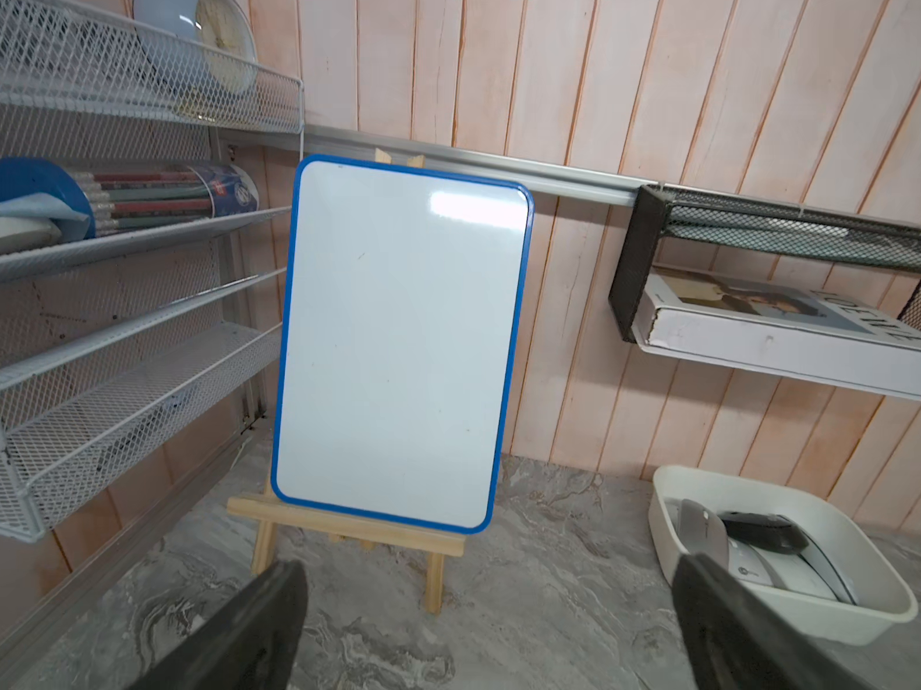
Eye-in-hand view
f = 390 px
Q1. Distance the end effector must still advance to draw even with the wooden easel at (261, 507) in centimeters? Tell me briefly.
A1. Something like 19.6 cm.

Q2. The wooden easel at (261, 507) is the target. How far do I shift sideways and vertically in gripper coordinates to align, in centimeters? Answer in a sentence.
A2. It's 20.8 cm left and 19.4 cm down in the gripper's frame.

